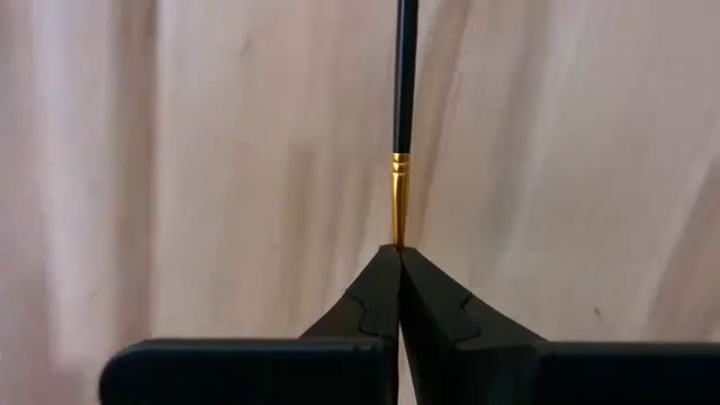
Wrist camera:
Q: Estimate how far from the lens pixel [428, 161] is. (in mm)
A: 119
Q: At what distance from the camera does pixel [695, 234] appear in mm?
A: 118
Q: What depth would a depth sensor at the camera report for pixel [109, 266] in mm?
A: 139
